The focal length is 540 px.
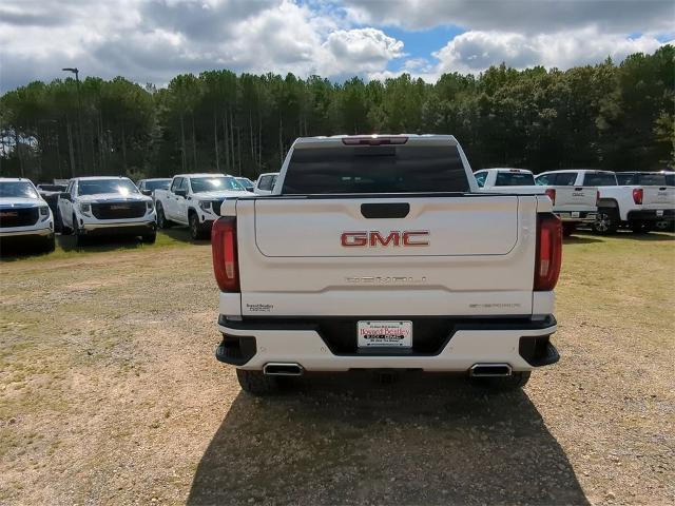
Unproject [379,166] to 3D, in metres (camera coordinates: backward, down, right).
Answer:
(-4.81, -0.77, 0.37)

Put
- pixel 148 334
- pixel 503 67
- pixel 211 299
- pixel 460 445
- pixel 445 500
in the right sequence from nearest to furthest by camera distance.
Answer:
pixel 445 500, pixel 460 445, pixel 148 334, pixel 211 299, pixel 503 67

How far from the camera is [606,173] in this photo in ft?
53.1

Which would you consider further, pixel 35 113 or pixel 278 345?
pixel 35 113

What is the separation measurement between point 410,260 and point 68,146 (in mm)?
74755

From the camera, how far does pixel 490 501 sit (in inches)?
116

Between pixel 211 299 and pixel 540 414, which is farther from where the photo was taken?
pixel 211 299

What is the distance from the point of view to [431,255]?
3271mm

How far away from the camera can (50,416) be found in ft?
13.4

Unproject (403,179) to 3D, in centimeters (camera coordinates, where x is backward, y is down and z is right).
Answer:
(-479, -65, 58)

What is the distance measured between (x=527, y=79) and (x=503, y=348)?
53950mm

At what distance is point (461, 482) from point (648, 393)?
2.16 metres

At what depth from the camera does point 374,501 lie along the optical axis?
2.98 meters

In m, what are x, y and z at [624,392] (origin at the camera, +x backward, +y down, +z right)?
(-4.37, 1.12, 2.31)

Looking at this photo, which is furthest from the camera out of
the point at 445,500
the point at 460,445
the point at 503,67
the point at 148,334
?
the point at 503,67

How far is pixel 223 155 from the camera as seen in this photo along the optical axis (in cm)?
6738

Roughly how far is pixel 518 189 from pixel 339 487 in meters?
12.0

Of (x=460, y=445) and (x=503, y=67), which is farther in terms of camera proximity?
(x=503, y=67)

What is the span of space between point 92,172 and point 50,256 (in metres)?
58.2

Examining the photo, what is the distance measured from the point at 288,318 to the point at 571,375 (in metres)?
2.76

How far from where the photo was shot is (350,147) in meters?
4.75

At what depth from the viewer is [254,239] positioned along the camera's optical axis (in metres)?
3.32

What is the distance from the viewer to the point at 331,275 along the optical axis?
334cm
